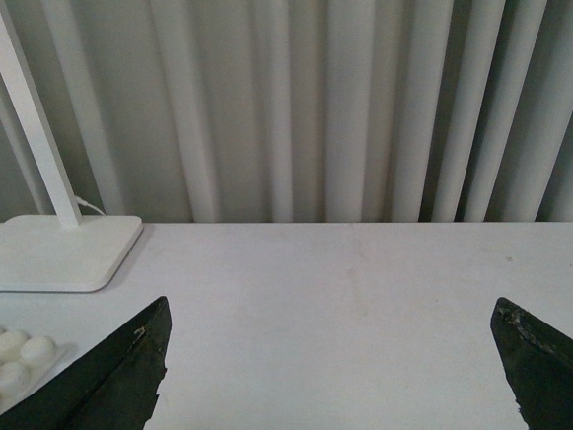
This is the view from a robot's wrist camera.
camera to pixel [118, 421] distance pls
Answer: About 0.076 metres.
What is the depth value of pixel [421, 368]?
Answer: About 0.390 metres.
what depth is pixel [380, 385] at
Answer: About 0.375 metres.
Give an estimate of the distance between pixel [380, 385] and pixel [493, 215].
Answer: About 0.425 metres.
